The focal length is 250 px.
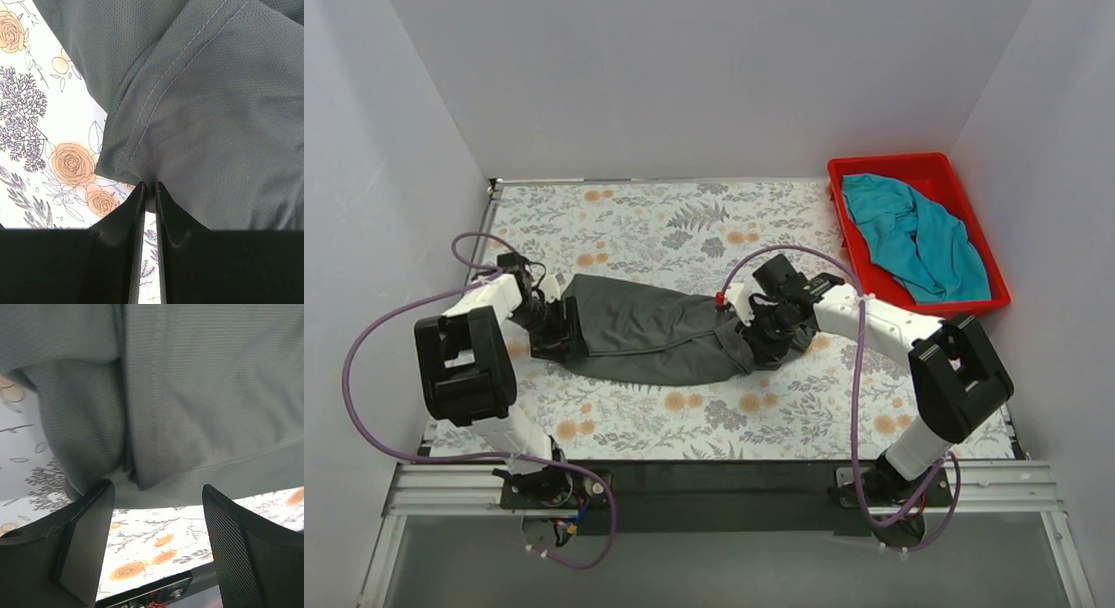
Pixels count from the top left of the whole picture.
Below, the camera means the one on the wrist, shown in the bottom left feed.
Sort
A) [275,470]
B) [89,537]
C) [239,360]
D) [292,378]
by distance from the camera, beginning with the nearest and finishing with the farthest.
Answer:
1. [89,537]
2. [239,360]
3. [292,378]
4. [275,470]

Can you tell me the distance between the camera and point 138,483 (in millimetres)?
149

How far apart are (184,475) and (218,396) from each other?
0.059 m

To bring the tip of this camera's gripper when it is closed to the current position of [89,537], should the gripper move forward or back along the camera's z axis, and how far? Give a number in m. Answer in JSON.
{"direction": "back", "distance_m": 0.048}

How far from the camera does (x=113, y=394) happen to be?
11.3cm

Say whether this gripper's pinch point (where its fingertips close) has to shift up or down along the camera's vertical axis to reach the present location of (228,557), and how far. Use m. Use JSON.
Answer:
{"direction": "down", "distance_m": 0.019}

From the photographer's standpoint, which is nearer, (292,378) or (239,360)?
(239,360)

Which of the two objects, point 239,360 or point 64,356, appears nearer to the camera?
point 64,356

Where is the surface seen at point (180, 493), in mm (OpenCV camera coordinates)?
(21, 28, 187)

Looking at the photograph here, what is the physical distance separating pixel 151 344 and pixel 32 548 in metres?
0.083

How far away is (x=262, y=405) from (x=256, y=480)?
8.3 centimetres

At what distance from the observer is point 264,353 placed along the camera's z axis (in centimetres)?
12.9

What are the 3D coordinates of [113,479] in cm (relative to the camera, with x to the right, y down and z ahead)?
(-2.3, 1.4, 14.8)

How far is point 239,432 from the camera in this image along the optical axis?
16.4 centimetres

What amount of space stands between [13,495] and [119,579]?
17.3 centimetres

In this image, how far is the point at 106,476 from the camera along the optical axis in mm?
142

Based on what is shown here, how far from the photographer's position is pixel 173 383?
11.8cm

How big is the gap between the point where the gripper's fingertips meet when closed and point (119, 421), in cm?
4.9

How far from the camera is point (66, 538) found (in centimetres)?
7.8

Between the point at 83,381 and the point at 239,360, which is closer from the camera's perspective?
the point at 83,381

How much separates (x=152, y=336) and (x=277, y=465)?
170 millimetres

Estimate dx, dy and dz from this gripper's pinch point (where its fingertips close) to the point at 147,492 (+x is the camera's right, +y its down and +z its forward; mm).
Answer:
(-6, 6, 23)

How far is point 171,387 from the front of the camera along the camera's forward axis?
118mm

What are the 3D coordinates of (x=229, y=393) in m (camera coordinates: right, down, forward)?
(0.044, -0.036, 0.140)

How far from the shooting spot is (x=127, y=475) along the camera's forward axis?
0.490 ft

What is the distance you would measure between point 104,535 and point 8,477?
0.057 meters

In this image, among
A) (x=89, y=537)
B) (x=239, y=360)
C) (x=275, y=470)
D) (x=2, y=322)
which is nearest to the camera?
(x=2, y=322)
